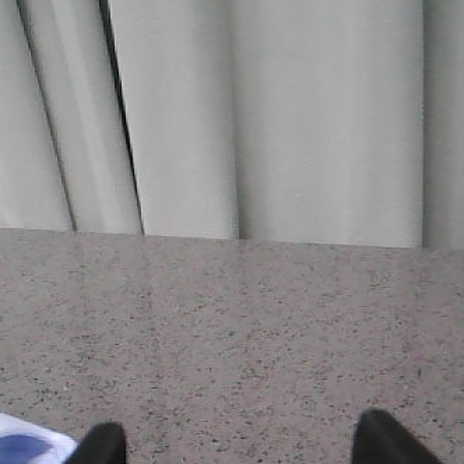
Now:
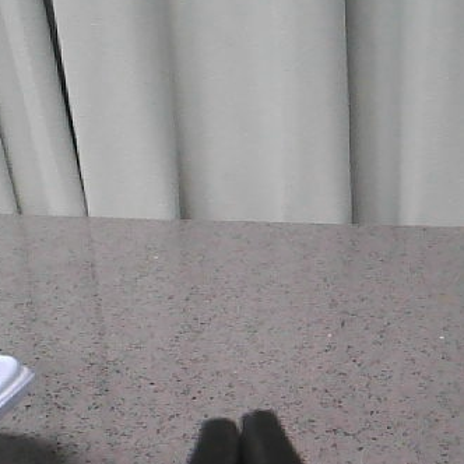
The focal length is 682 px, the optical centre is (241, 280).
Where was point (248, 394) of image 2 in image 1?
[318, 459]
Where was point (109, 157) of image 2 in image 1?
[166, 174]
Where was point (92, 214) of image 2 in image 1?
[148, 232]
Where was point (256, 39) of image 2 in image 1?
[324, 52]
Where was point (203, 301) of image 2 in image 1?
[266, 339]
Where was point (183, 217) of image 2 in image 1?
[242, 237]
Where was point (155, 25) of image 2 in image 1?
[217, 38]
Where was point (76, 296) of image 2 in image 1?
[133, 330]
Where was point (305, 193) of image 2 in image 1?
[373, 214]
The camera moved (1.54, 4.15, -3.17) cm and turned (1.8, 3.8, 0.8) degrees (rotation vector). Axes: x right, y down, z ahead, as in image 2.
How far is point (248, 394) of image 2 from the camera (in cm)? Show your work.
In image 1: (318, 459)
Lens distortion: small
Without the rotation = (318, 459) rotated by (-1.8, -3.8, -0.8) degrees = (276, 480)
Parallax in y = 480 - 394 = 86 px
Pixels from centre = 480 - 280 = 200 px
Depth = (focal length * move down - pixels from centre * move ahead) / parallax = (682 * 4.15 - 200 * (-3.17)) / 86 = (2830.3 - (-634)) / 86 = 3464.3 / 86 = 40.3 cm
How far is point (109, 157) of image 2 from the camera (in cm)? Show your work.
In image 1: (166, 174)
Lens distortion: small
Without the rotation = (166, 174) rotated by (-1.8, -3.8, -0.8) degrees = (119, 196)
Parallax in y = 196 - 157 = 39 px
Pixels from centre = 196 - 280 = -84 px
Depth = (focal length * move down - pixels from centre * move ahead) / parallax = (682 * 4.15 - (-84) * (-3.17)) / 39 = (2830.3 - 266.28) / 39 = 2564.02 / 39 = 65.7 cm
